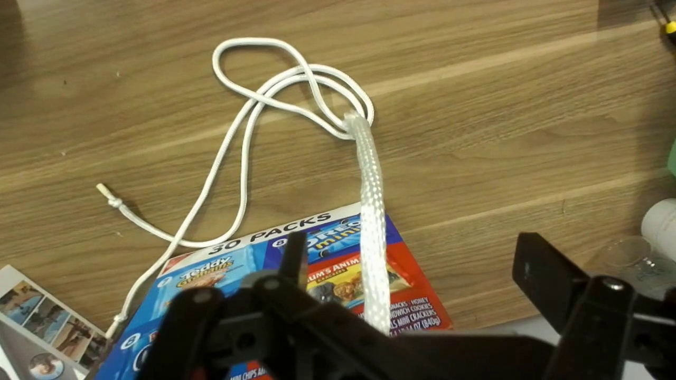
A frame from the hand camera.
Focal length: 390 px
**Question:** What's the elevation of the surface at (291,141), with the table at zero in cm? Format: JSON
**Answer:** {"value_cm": 0.0}

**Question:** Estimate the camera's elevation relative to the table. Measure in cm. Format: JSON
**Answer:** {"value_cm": 38.2}

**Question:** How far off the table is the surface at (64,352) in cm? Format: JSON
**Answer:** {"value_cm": 4.4}

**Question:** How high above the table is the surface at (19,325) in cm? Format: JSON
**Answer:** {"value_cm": 4.8}

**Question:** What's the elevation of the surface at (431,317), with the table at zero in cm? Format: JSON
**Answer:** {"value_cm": 20.0}

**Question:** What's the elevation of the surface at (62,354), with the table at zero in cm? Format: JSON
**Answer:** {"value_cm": 4.8}

